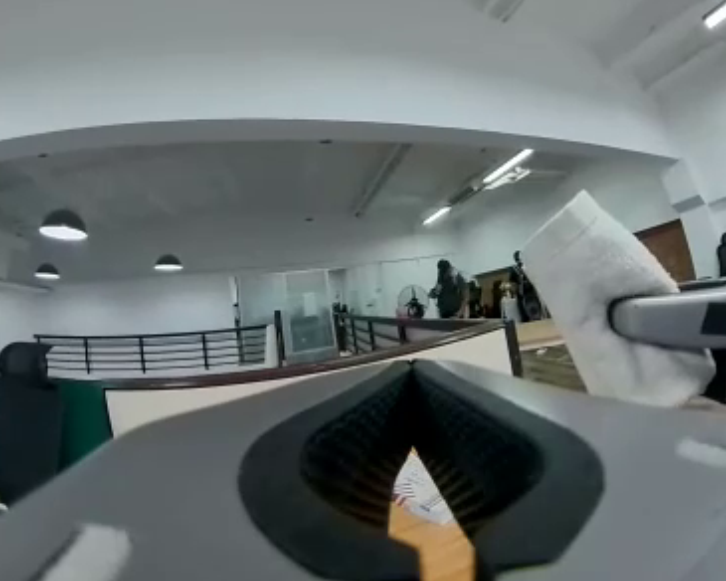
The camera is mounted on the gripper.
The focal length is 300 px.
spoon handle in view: no
